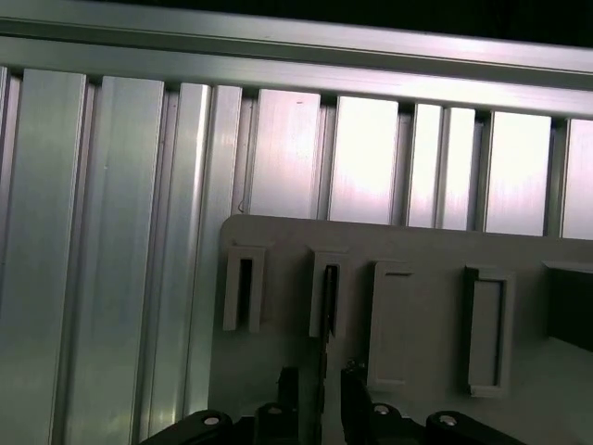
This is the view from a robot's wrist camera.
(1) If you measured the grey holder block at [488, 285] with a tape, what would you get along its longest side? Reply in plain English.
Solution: It's about 59 millimetres long.
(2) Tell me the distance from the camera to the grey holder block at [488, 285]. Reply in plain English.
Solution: That's 168 millimetres.
